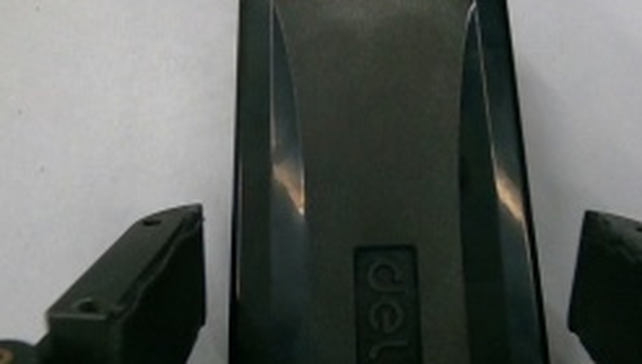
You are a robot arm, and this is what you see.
sensor-to-spot at pixel <570, 35> distance (cm):
13.2
the black plastic eraser block located at <380, 227> distance from lens (cm):
9.2
distance from camera to the spot at pixel <404, 180> (cm):
9.4
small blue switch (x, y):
No small blue switch in this image.
